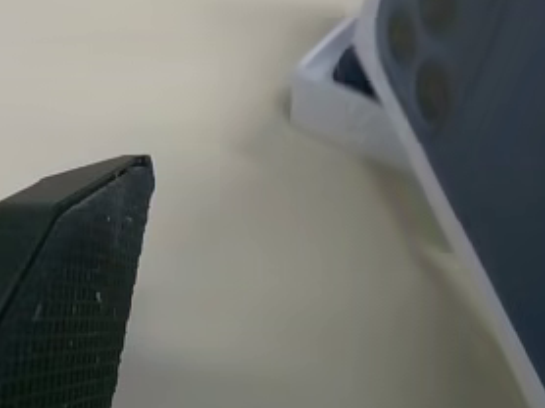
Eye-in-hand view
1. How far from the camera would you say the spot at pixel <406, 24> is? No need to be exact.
Depth: 18 centimeters.
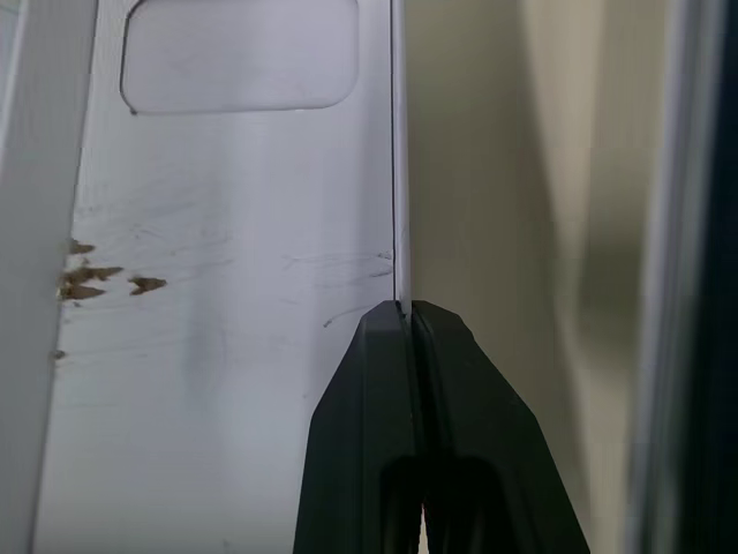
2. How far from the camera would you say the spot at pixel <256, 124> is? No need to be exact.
Depth: 12 centimeters.
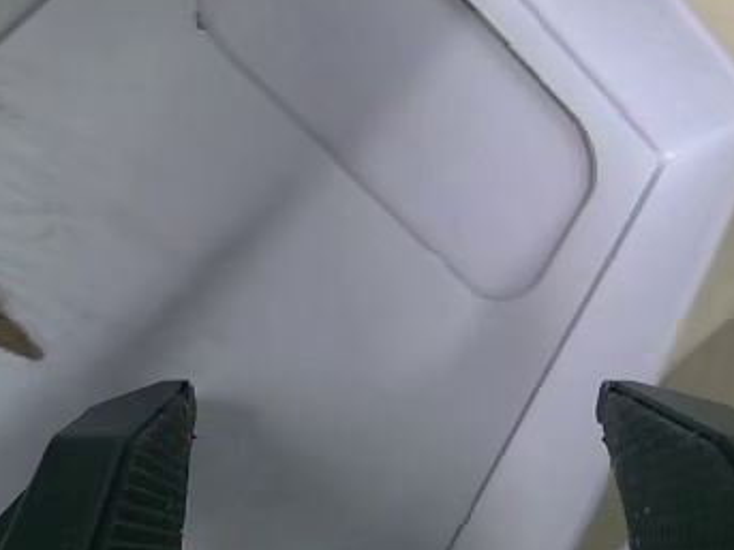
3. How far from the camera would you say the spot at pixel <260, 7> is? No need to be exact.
Depth: 13 centimeters.
